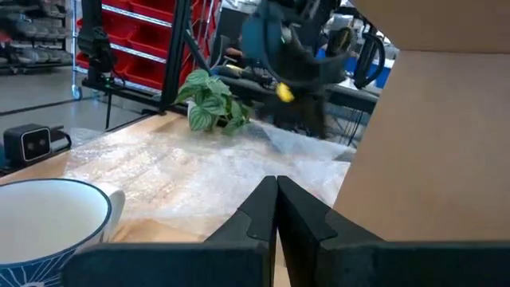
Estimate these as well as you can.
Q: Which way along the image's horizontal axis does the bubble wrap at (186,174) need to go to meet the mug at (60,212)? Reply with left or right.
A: left
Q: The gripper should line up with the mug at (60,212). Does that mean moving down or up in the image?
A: down
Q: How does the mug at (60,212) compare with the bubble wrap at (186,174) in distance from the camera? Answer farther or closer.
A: closer
